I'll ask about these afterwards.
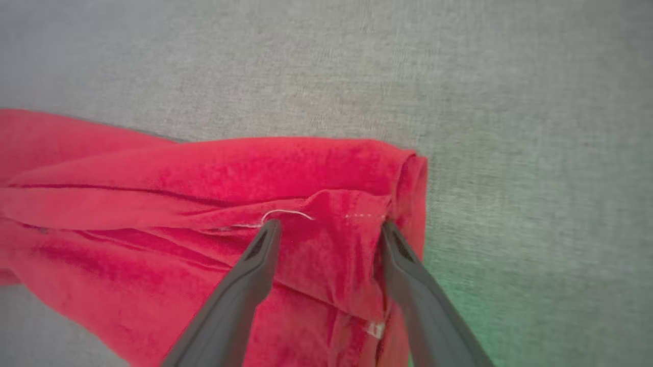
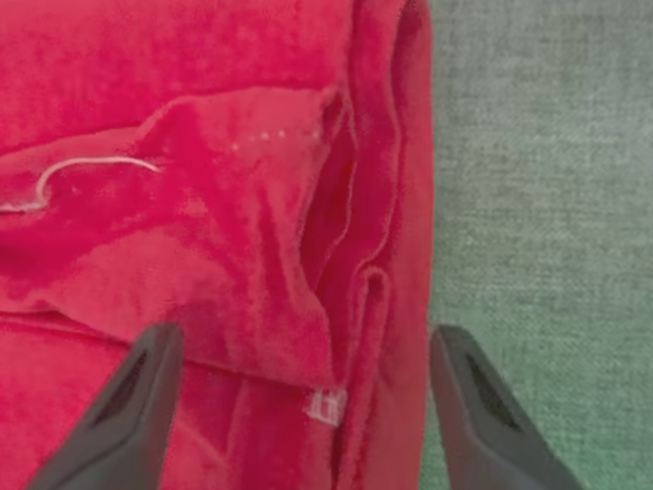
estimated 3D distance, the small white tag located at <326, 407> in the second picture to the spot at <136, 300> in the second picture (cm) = 3.7
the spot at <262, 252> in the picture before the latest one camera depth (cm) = 8.4
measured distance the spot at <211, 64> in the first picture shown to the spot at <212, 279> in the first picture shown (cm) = 13.3
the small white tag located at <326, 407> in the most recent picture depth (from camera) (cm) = 10.2
